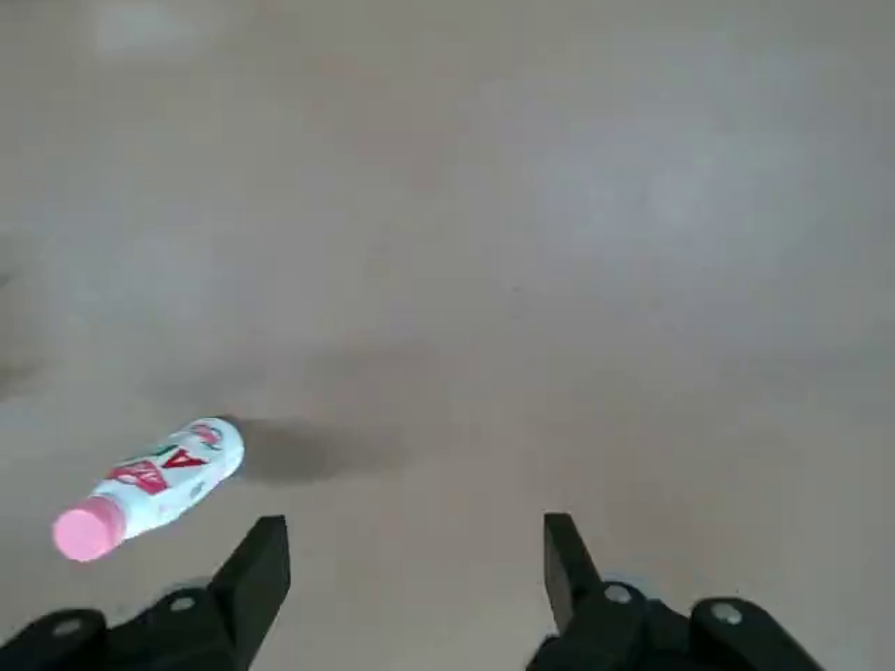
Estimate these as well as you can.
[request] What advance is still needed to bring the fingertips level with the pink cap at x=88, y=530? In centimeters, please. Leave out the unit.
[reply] 20.2
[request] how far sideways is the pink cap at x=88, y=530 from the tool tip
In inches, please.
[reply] 9.5 left
